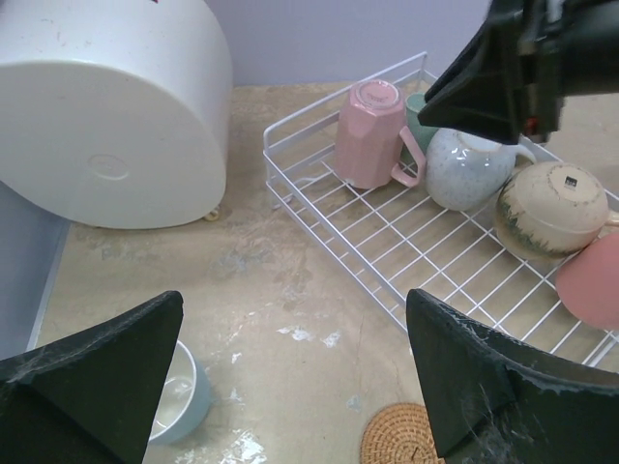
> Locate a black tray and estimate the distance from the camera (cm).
I don't see any black tray in this image.
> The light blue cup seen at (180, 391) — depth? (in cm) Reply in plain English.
Close to 39 cm.
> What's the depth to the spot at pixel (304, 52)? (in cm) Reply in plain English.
62 cm from the camera.
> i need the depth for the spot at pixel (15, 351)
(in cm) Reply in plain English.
40 cm or so.
